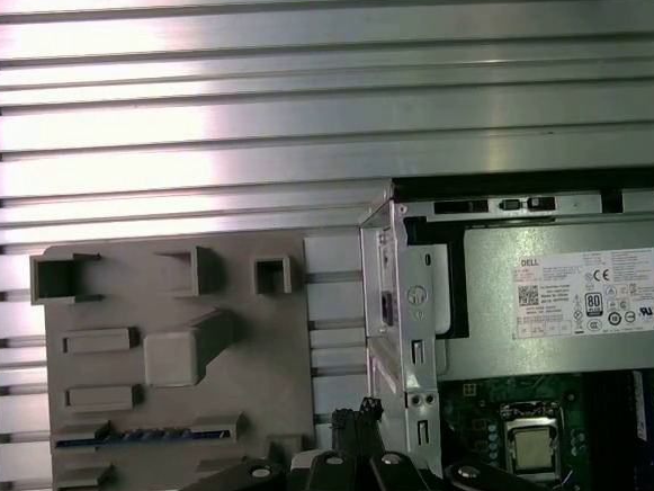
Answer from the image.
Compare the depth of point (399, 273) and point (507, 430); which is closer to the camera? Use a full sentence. Between point (399, 273) and point (507, 430), the lens is nearest to point (399, 273).
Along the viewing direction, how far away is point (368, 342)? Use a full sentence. Seen from the camera, point (368, 342) lies at a depth of 36.3 cm.
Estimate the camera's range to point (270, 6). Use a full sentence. In camera coordinates, point (270, 6) has a depth of 39.3 cm.
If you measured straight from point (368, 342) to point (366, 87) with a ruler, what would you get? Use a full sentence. Between point (368, 342) and point (366, 87), the distance is 21.9 cm.
